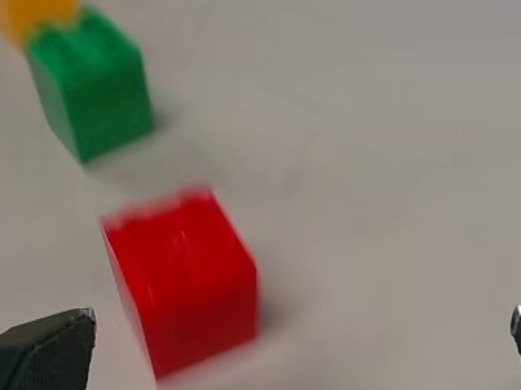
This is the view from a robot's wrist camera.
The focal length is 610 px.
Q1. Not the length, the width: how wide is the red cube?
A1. 33 mm

